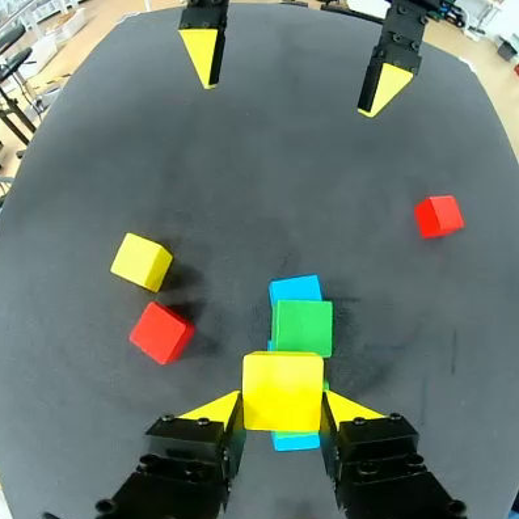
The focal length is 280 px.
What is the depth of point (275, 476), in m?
0.183
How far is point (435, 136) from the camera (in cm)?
25.6
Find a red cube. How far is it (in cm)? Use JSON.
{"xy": [161, 333], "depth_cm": 16.0}
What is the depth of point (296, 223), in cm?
21.5
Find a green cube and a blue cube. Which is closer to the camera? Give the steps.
Green cube: pixel (302, 323), depth ≈ 14.4 cm
Blue cube: pixel (302, 287), depth ≈ 17.7 cm
Depths: 14.4 < 17.7
Closer to the camera: green cube
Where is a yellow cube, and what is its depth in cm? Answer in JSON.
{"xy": [142, 261], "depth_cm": 16.5}
